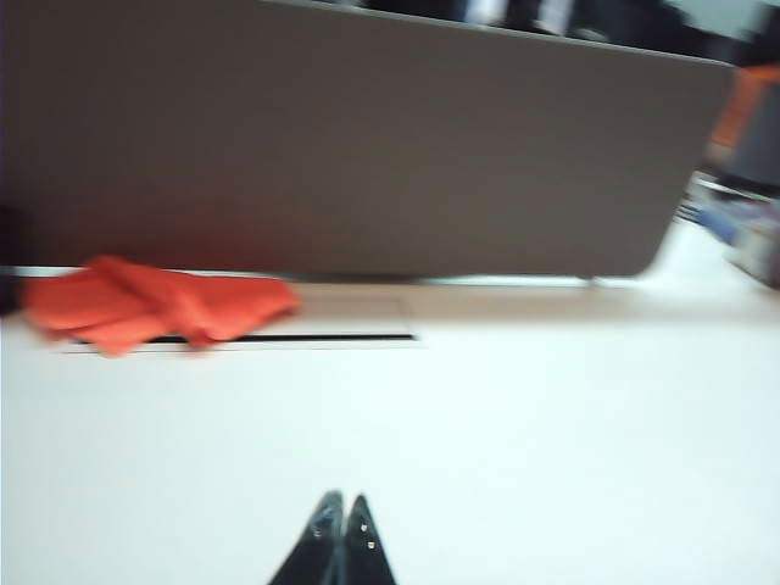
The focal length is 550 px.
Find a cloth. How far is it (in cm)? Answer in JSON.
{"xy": [115, 304], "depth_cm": 64.1}
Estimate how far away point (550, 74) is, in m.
0.655
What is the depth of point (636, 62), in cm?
66.8
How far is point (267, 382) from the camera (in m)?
0.576
